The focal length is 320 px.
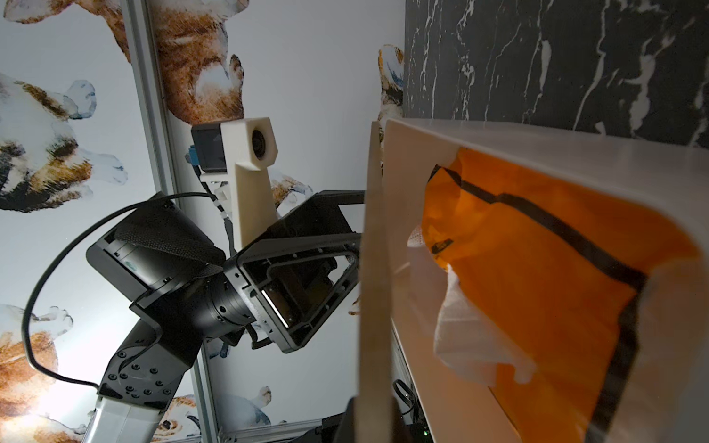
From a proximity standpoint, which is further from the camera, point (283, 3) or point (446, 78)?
point (283, 3)

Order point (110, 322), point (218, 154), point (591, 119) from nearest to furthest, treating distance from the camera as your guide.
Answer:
point (591, 119)
point (218, 154)
point (110, 322)

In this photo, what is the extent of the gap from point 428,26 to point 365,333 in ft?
1.399

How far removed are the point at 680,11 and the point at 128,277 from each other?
37.0cm

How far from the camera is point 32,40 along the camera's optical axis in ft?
1.728

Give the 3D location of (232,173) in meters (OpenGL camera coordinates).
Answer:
(-0.088, 0.032, -0.238)

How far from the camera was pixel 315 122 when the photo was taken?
594 mm

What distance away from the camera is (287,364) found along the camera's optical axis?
2.331 ft

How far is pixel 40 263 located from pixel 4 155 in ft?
0.590

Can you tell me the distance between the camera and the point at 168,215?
27.2 centimetres

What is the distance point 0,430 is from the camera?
2.236ft

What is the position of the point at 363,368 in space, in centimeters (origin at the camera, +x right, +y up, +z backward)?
(0.2, -3.0, -6.7)

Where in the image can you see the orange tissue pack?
(546, 278)

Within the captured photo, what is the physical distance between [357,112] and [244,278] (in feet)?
1.482

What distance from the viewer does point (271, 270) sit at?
21.2cm

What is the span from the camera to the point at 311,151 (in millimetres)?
606

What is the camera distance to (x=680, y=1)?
0.120 metres

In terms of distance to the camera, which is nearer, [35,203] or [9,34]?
[9,34]
